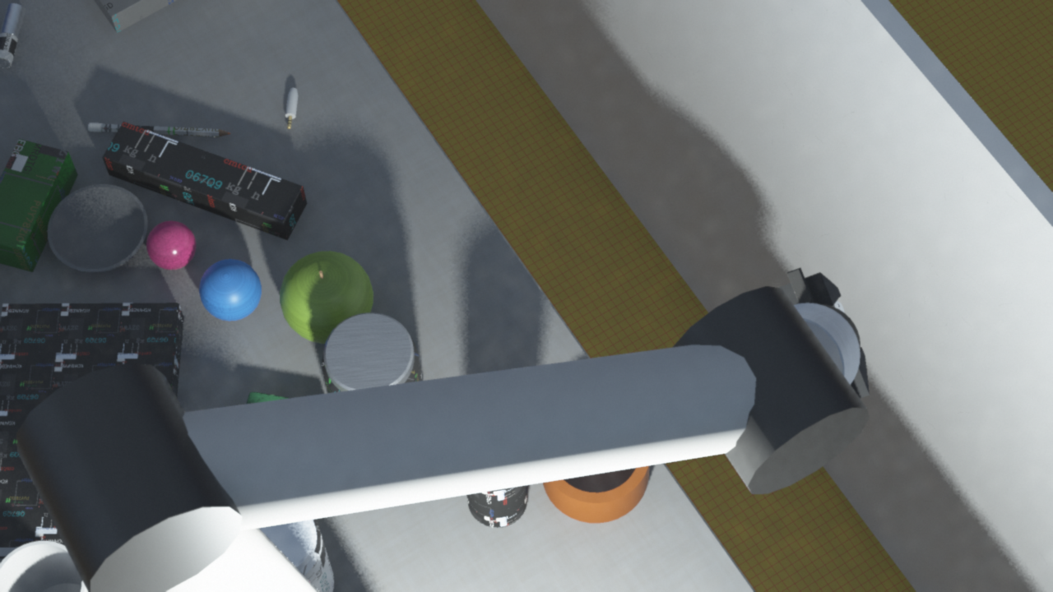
(1) What's the distance between the box at x=31, y=200 and the ball at x=171, y=245, in feet? Answer in a sentence.
Solution: The box at x=31, y=200 and the ball at x=171, y=245 are 0.5 ft apart.
(2) How far does the ball at x=171, y=245 lie from the point of view of this shot, in feet? Answer in a sentence.
Solution: The camera is separated from the ball at x=171, y=245 by 6.5 ft.
(3) What distance is the pencil at x=161, y=130 from the camera at, in feet? Answer in a sentence.
Solution: The range from the camera to the pencil at x=161, y=130 is 6.8 ft.
(4) Given 3 ft, is the box at x=31, y=200 nearer the camera than that? Return a boolean.
Solution: false
(5) Roughly how far is the pencil at x=161, y=130 from the bowl at x=97, y=228 in the actual scene, in feet? Answer in a sentence.
Solution: The bowl at x=97, y=228 lies at a distance from the pencil at x=161, y=130 of about 0.4 ft.
